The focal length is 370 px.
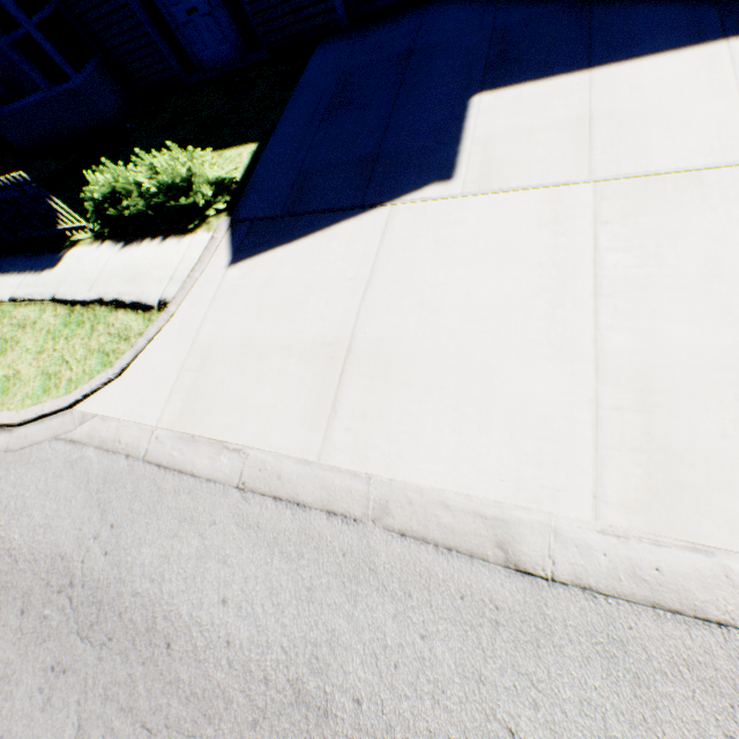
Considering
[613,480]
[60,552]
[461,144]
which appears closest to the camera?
[613,480]

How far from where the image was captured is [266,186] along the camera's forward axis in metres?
5.63

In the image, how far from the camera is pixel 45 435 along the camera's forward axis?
4715mm

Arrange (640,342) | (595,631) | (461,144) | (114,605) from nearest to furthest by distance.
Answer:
(595,631)
(640,342)
(114,605)
(461,144)

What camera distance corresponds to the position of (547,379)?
2.88m

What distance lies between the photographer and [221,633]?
2.91 m

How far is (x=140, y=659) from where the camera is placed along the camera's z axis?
9.94 feet

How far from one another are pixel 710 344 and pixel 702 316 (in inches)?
9.5

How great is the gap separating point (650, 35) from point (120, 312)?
754 centimetres

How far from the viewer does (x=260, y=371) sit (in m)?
3.95

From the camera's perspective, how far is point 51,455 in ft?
14.8

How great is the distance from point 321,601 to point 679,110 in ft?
18.4

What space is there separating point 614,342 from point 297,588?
10.2 feet

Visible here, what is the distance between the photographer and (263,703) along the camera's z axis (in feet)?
8.53

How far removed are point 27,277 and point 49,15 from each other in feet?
19.9

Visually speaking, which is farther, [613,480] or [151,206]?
[151,206]

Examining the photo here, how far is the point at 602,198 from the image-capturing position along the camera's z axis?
3535mm

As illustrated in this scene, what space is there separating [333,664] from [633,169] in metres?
4.97

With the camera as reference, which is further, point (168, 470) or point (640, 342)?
point (168, 470)

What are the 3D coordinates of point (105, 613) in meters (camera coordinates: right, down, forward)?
(-2.37, 2.19, 3.32)

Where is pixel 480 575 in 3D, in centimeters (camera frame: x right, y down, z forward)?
(76, 140, 251)

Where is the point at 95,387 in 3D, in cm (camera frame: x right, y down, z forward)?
(-349, 23, 470)

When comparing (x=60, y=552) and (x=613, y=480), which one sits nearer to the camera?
(x=613, y=480)
